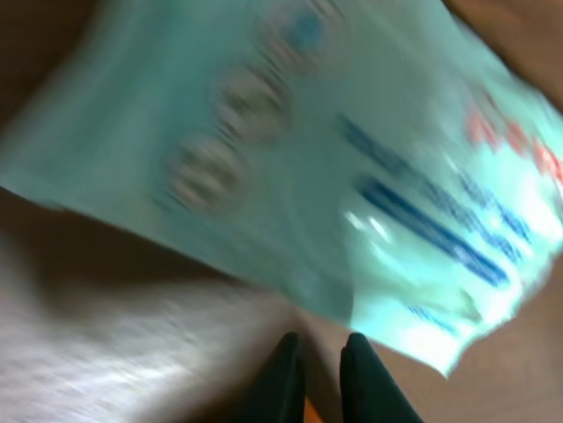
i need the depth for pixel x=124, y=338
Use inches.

4.1 in.

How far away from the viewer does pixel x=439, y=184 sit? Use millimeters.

84 mm.

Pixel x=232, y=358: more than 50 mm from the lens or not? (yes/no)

Yes.

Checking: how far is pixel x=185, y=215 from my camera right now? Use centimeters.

8.3 cm.

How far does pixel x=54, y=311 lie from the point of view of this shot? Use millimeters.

98 mm.

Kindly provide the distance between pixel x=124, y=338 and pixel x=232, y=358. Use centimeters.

2.8 cm.

